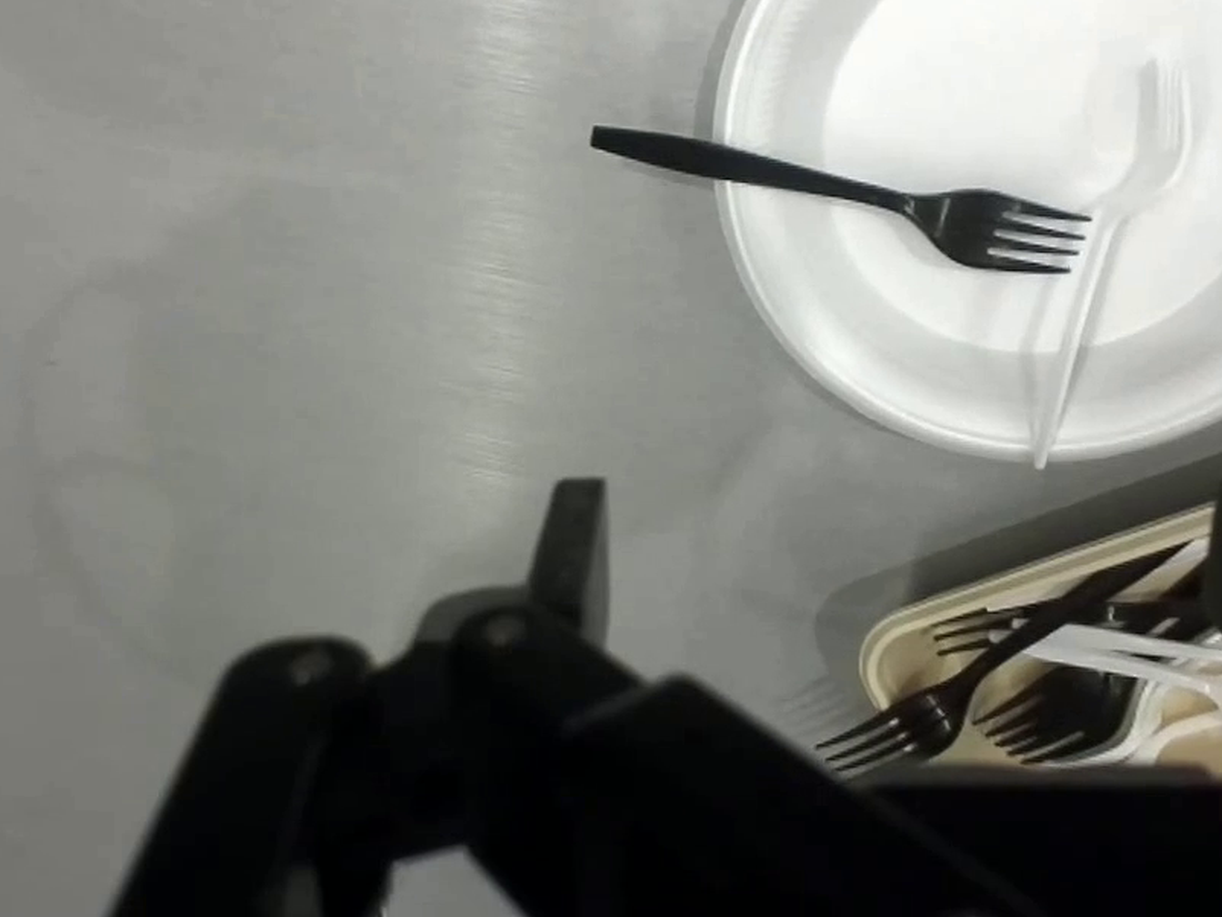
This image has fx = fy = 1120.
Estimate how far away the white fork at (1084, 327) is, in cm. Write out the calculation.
Actual size ≈ 14.7 cm
Edges: (1034, 467), (1179, 68)
Size in pixels = √((1179 − 1034)² + (467 − 68)²) = 425 px
Distance = focal length × actual size ÷ size in pixels = 1120 × 14.7 ÷ 425 = 38.7 cm
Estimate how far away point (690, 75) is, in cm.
40.6
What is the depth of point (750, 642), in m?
0.501
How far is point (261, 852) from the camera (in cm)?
8.5
